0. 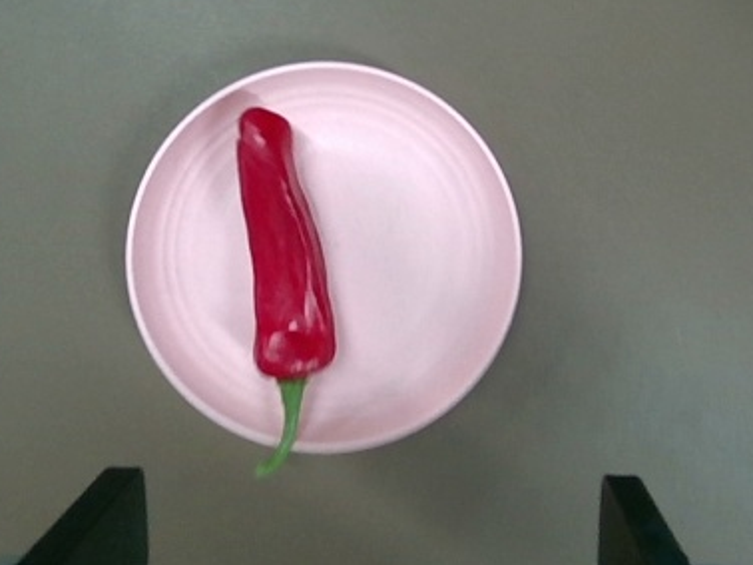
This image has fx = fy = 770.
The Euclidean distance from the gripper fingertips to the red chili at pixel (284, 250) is 22.1 centimeters.
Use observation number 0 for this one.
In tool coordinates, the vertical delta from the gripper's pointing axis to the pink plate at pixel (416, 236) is 3.4 centimeters up.
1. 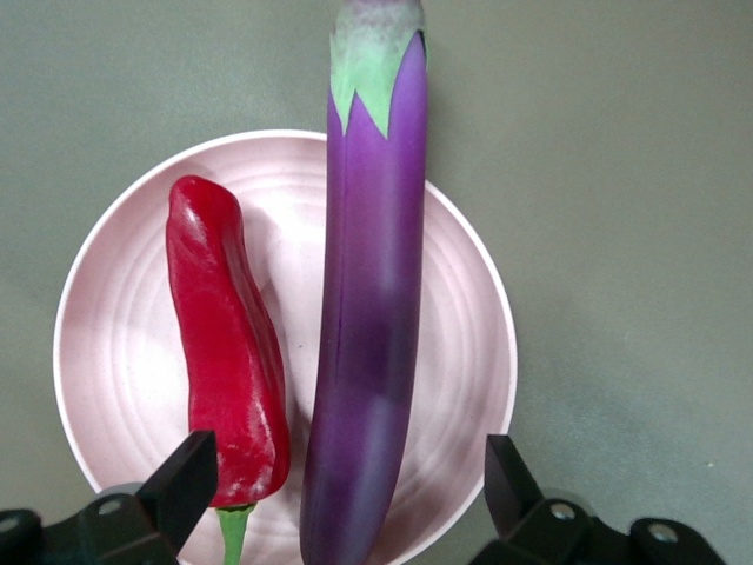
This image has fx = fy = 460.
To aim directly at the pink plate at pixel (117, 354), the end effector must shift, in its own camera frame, up.
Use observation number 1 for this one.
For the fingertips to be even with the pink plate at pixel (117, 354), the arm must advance 4.9 centimeters.
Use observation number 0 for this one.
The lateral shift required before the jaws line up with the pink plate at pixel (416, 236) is 0.7 centimeters right.
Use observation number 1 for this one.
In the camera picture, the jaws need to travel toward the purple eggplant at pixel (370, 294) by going up.
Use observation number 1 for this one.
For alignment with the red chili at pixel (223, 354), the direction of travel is left.
